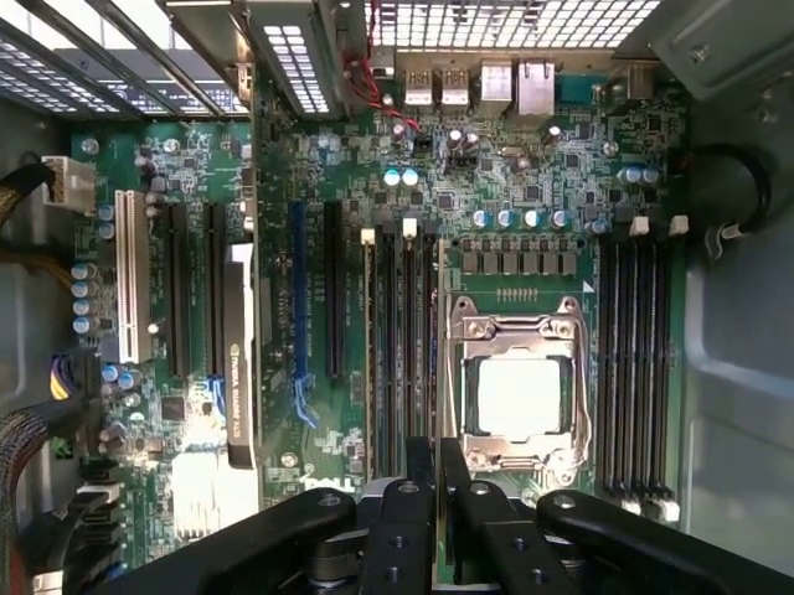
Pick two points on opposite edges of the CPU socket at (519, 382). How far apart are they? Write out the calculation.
Physical size ≈ 8.2 cm
Endpoints: (519, 315), (519, 470)
Size in pixels = 470 − 315 = 155 px
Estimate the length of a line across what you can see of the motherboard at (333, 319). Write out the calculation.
Physical size ≈ 31.6 cm
Endpoints: (75, 328), (681, 308)
Size in pixels = √((681 − 75)² + (328 − 308)²) = 606 px
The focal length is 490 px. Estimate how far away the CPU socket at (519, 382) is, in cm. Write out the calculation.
Distance = focal length × physical size / size in pixels = 490 × 8.2 / 155 = 25.9 cm
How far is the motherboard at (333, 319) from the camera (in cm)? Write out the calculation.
Distance = focal length × physical size / size in pixels = 490 × 31.6 / 606 = 25.6 cm
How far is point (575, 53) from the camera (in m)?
0.219
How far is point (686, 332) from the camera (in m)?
0.260
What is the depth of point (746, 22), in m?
0.161
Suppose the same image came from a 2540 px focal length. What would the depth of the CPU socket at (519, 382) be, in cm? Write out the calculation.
Distance = focal length × physical size / size in pixels = 2540 × 8.2 / 155 = 134.4 cm
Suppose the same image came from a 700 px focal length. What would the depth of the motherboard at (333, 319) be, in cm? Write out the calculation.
Distance = focal length × physical size / size in pixels = 700 × 31.6 / 606 = 36.5 cm
